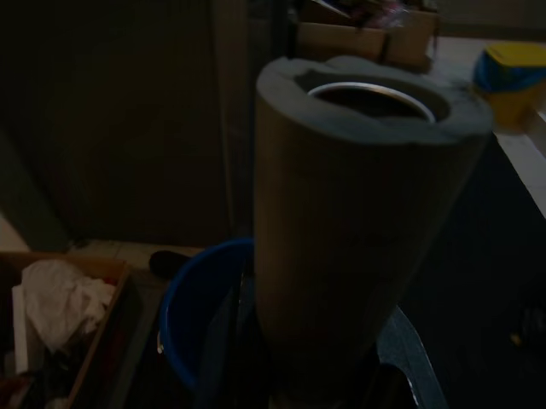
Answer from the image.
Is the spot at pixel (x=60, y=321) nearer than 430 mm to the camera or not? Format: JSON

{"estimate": false}

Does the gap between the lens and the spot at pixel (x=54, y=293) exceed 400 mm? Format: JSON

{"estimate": true}

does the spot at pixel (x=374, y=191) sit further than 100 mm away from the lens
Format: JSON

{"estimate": false}

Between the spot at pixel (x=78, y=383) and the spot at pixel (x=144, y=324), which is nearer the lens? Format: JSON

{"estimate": "spot at pixel (x=78, y=383)"}

